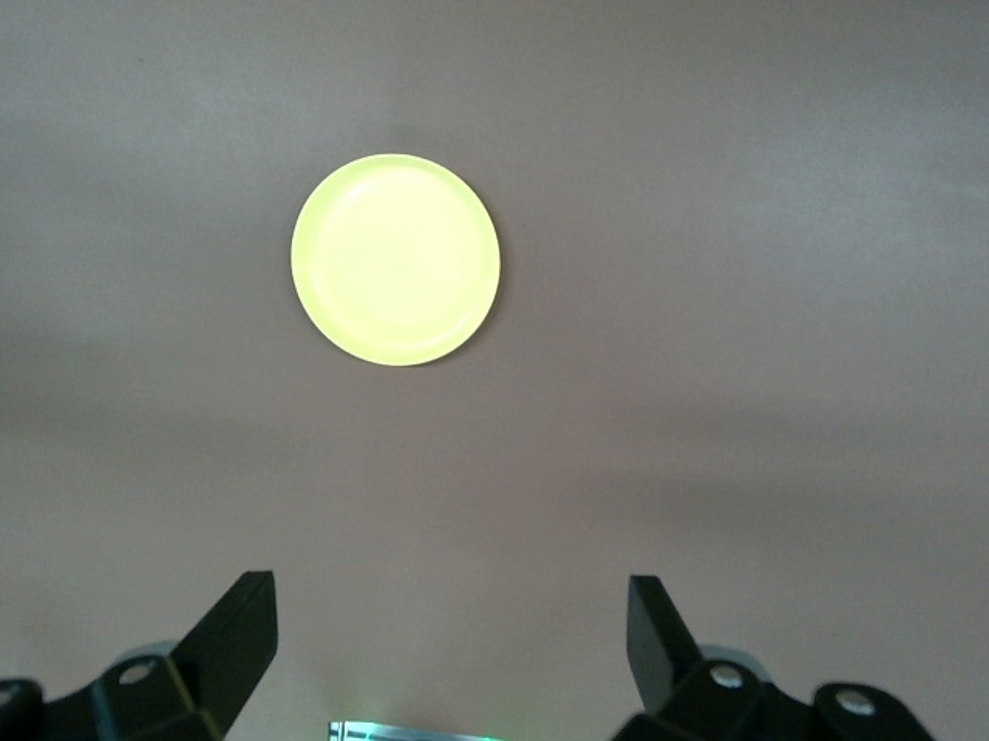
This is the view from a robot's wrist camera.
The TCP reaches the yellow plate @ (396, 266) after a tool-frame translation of 77 millimeters to the left, 112 millimeters up and 392 millimeters forward.
